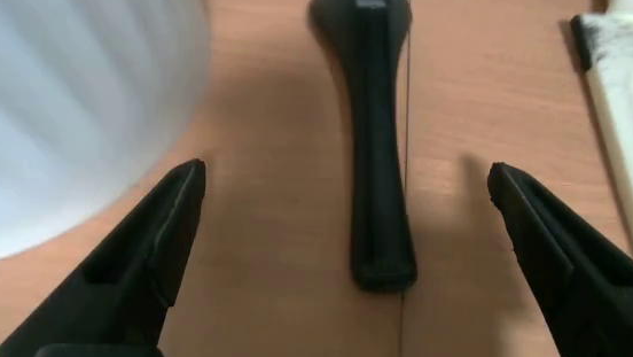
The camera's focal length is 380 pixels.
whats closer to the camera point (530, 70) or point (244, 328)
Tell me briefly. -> Point (244, 328) is in front.
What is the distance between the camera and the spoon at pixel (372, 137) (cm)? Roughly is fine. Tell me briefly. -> The camera is 14 cm from the spoon at pixel (372, 137).
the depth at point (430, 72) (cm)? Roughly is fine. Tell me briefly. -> About 17 cm.
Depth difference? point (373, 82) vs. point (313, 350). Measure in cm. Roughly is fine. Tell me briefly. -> Point (373, 82) is farther by 3 cm.
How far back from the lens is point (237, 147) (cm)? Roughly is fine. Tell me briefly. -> It's about 15 cm away.
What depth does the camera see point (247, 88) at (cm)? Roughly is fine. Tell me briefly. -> Point (247, 88) sits about 16 cm away.
